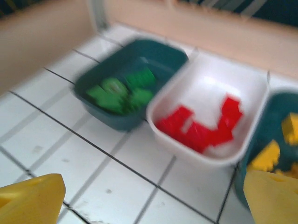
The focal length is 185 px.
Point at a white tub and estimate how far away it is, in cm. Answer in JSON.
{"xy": [209, 84], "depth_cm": 43.7}
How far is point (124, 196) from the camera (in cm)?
29.0
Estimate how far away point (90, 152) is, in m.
0.338
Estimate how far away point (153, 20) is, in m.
0.558
